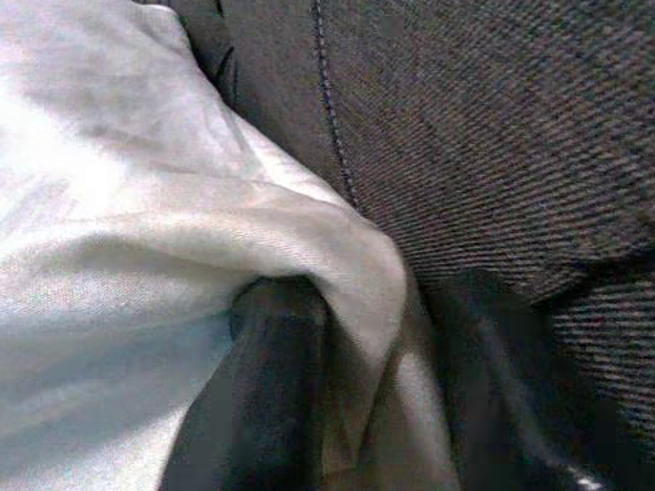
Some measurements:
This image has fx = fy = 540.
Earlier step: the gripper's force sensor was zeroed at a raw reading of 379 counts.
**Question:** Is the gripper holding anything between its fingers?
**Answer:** Yes, it has a fold of pale cloth between its fingers.

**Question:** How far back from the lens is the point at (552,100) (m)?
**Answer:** 0.070

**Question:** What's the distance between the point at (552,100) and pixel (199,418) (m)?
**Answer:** 0.059

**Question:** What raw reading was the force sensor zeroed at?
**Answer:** 379 counts

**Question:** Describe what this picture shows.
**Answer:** Two black gripper fingers pinch a fold of whitish cloth next to a dark, ribbed fabric surface with a stitched seam.

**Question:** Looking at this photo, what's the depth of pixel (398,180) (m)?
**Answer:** 0.109

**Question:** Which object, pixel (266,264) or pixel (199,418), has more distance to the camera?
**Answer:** pixel (266,264)

